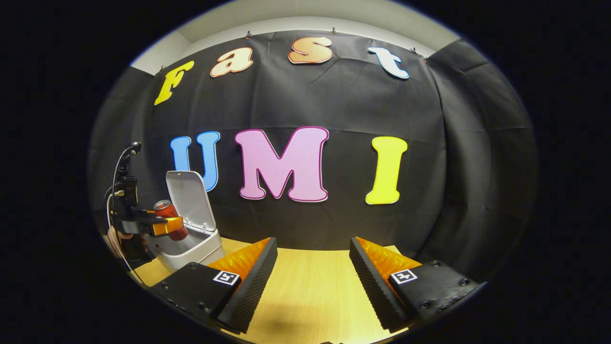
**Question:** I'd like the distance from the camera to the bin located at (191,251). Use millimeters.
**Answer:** The bin located at (191,251) sits about 222 millimeters away.

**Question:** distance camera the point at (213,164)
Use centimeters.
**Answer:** Maybe 55.7 centimeters.

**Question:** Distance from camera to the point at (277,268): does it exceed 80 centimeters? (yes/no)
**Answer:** No

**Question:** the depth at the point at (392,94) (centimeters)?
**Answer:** 48.4 centimeters from the camera.

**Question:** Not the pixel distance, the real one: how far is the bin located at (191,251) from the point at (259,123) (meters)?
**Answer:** Close to 0.518 meters.

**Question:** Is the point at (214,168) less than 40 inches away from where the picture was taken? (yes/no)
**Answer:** Yes

